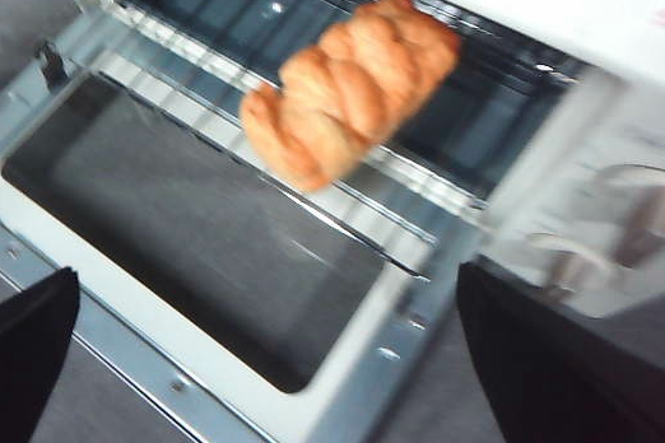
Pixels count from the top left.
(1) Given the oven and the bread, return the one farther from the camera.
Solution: the oven
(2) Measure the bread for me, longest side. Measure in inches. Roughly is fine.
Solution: ~4 in
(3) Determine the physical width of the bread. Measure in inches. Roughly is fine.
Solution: ~2 in
